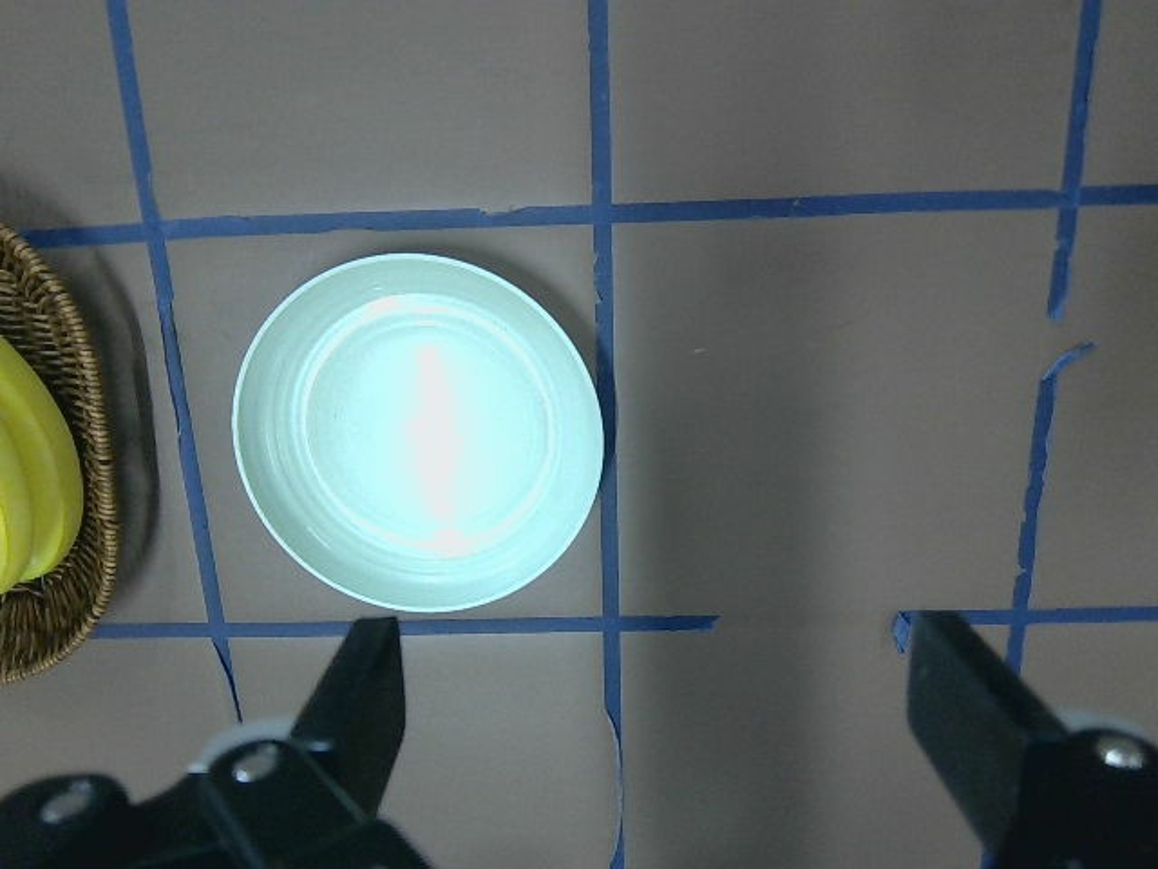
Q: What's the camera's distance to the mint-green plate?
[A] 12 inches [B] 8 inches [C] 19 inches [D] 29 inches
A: C
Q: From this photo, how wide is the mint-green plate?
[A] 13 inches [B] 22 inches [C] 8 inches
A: C
